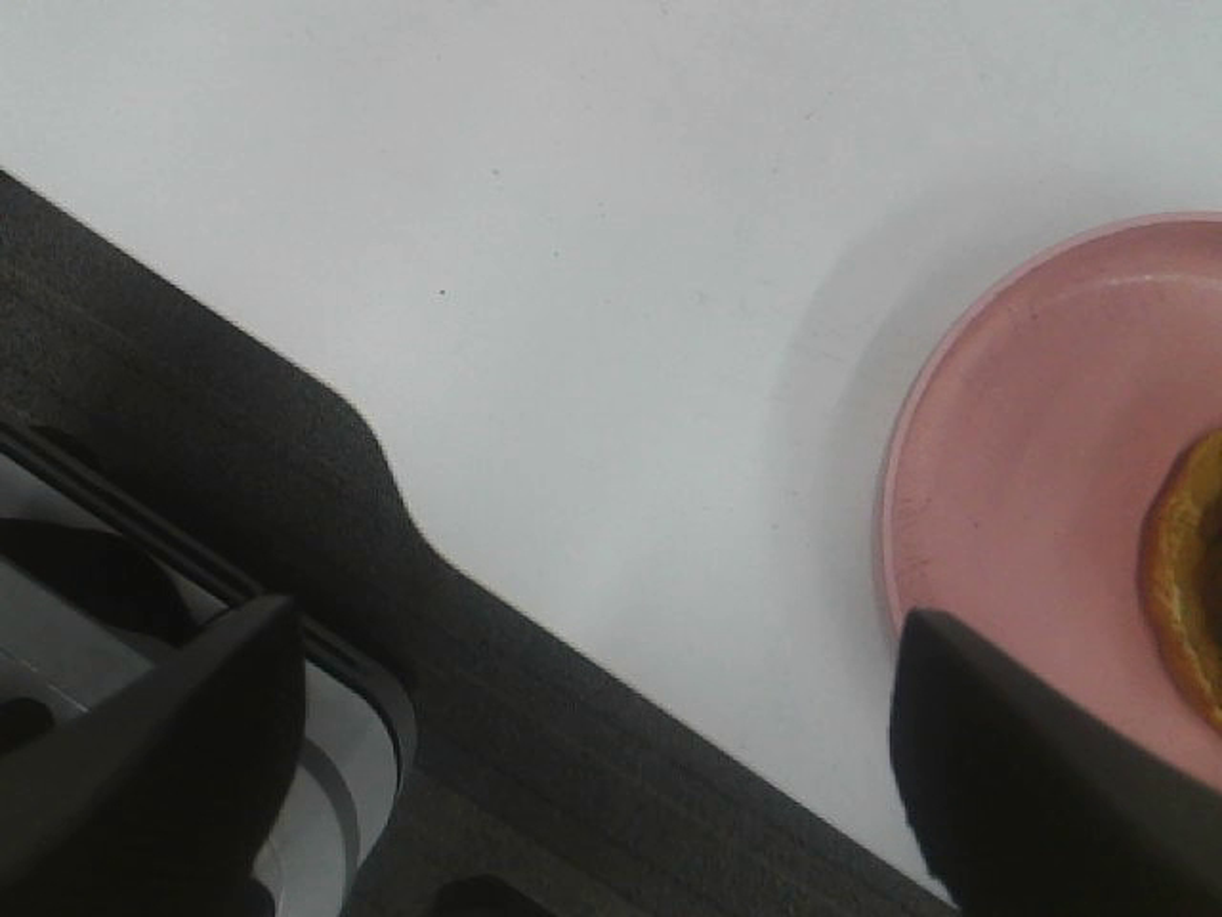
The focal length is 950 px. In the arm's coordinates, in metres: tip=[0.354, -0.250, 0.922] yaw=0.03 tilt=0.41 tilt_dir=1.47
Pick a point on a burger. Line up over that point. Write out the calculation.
Burger: pixel (1188, 574)
Going straight down, the gripper lands at: (566, 547)
Gap right in the image ≈ 0.183 m
Gap up in the image ≈ -0.004 m
Image right, in the arm's axes = (cos(yaw), sin(yaw)) = (cos(0.03), sin(0.03)) = (1.000, 0.030)
Image up, in the arm's axes = (-sin(yaw), cos(yaw)) = (-0.030, 1.000)
Move = gap right × image right + gap up × image up = 0.183 × (1.000, 0.030) + (-0.004) × (-0.030, 1.000) = (0.183, 0.001) m
Goal = tip + move = (0.354, -0.250) + (0.183, 0.001) = (0.537, -0.249) m
Distance to move = √(0.183² + 0.001²) = 0.183 m
Already lined up (within 0.02 m)? 0.183 ≥ 0.02, so no
